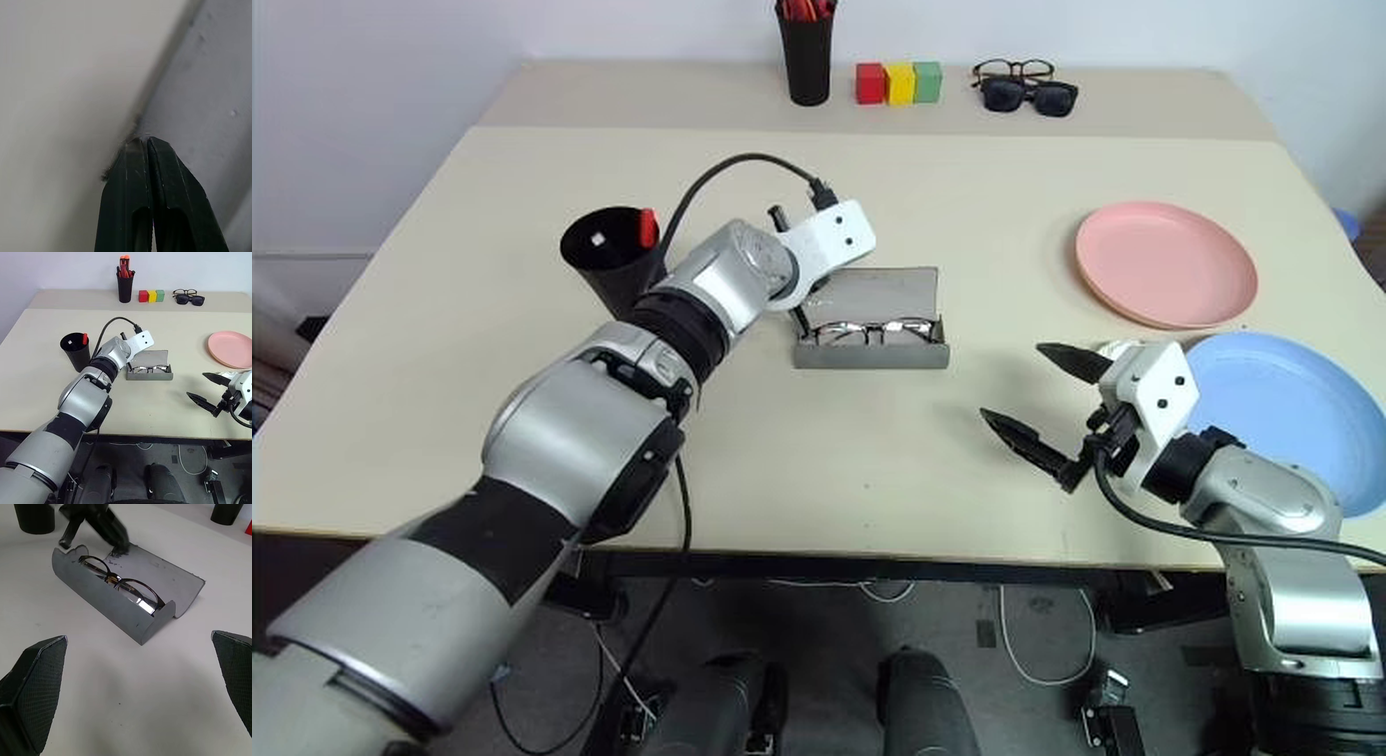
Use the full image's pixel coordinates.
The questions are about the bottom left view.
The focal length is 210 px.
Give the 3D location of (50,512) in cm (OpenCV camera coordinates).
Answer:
(-12.8, -19.9, 34.8)

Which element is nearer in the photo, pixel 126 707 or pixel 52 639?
pixel 52 639

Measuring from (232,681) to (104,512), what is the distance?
26.9cm

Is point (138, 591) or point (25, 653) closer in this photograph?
point (25, 653)

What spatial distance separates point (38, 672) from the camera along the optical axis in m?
0.07

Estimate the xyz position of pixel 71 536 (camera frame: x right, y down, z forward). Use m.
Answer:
(-0.076, -0.129, 0.286)

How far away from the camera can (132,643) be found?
8.38 inches

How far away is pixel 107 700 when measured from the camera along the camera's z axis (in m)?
0.16

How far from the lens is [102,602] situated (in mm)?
233

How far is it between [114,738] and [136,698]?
0.113 feet

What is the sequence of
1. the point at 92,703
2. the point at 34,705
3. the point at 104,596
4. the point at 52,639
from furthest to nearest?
1. the point at 104,596
2. the point at 92,703
3. the point at 52,639
4. the point at 34,705

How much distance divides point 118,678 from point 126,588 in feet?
0.35

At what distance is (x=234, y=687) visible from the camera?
8.4 centimetres

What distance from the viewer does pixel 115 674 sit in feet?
0.60

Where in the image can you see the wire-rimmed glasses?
(118, 583)

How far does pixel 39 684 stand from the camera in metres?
0.07

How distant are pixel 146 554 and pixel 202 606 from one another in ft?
0.34

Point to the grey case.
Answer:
(111,606)

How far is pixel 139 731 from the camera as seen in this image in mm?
152
